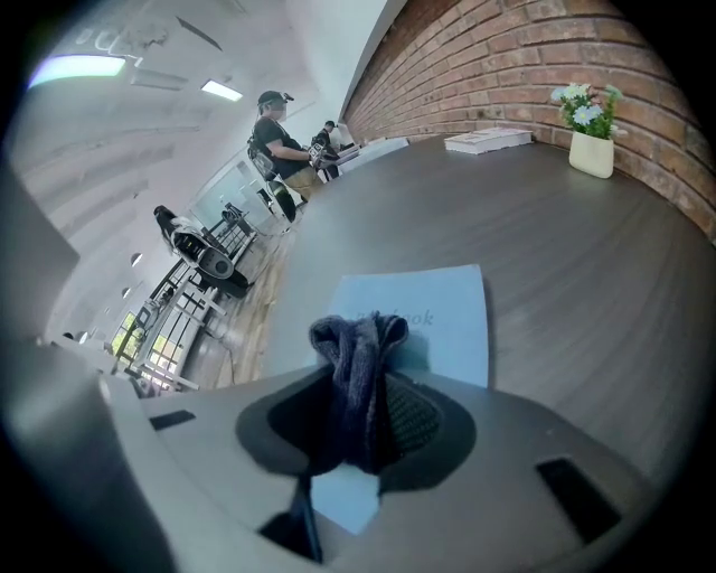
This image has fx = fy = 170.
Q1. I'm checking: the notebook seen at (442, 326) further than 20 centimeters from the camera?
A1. nope

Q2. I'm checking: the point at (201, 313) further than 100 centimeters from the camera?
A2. yep

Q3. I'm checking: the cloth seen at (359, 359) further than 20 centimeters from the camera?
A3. nope

